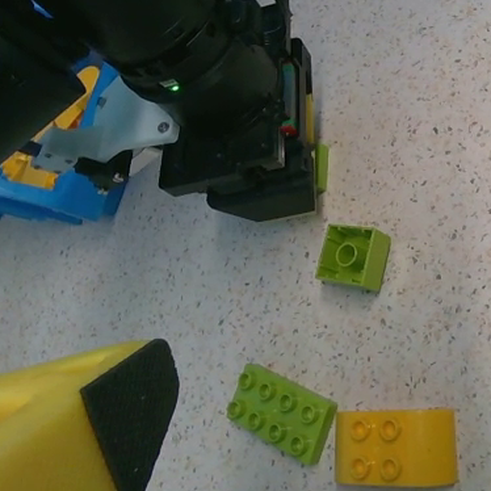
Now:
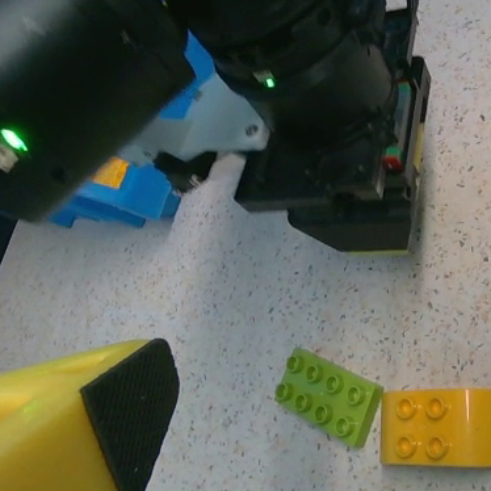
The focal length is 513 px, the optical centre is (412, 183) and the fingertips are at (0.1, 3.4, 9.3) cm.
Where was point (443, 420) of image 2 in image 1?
[396, 442]
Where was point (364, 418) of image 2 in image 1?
[318, 435]
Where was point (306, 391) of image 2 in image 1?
[259, 409]
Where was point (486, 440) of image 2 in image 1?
[438, 460]
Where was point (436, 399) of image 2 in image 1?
[390, 421]
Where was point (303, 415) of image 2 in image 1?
[257, 433]
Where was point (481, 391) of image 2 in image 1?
[433, 411]
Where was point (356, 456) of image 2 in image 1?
[310, 472]
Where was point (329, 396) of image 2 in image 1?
[282, 414]
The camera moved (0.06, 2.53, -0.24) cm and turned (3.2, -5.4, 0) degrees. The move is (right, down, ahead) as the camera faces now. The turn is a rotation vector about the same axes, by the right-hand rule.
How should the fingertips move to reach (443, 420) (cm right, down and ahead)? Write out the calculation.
In image 1: (396, 442)
Lens distortion: small
Corrected for the turn = (396, 442) rotated by (-3.2, 5.4, 0) degrees = (445, 479)
Disparity in y = 479 - 420 = 59 px
Pixels from centre = 479 - 183 = 296 px
Depth = (focal length * move down - pixels from centre * move ahead) / disparity = (513 * 2.53 - 296 * (-0.24)) / 59 = (1297.89 - (-71.04)) / 59 = 1368.93 / 59 = 23.2 cm
Right of the camera = (x - centre x) * depth / focal length = (443 - 412) * 23.2 / 513 = 1.4 cm
Down from the camera = (y - centre y) * depth / focal length = (420 - 183) * 23.2 / 513 = 10.7 cm
Offset = (right, down, depth) - fingertips = (1.4, 10.7, 23.2) - (0.1, 3.4, 9.3) = (1.3, 7.3, 13.9) cm
If I closed now, would that point be between the fingertips? no
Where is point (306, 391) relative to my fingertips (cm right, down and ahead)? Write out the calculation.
In image 1: (259, 409)
Lens distortion: small
Corrected for the turn = (259, 409) rotated by (-3.2, 5.4, 0) degrees = (307, 438)
Disparity in y = 438 - 391 = 47 px
Pixels from centre = 438 - 183 = 255 px
Depth = (focal length * move down - pixels from centre * move ahead) / disparity = (513 * 2.53 - 255 * (-0.24)) / 47 = (1297.89 - (-61.2)) / 47 = 1359.09 / 47 = 28.9 cm
Right of the camera: about -6.0 cm
Down from the camera: about 11.9 cm
Offset = (right, down, depth) - fingertips = (-6.0, 11.9, 28.9) - (0.1, 3.4, 9.3) = (-6.1, 8.5, 19.6) cm
If I closed now, would that point be between the fingertips? no
